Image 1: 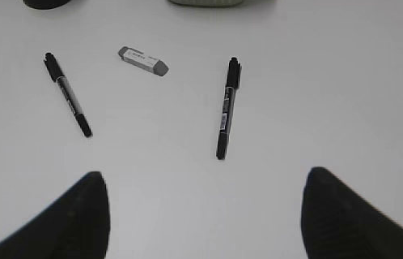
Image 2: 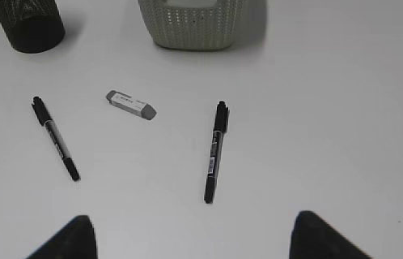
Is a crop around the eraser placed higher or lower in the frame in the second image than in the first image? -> Lower.
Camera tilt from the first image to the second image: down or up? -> Up.
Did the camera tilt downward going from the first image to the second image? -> No.
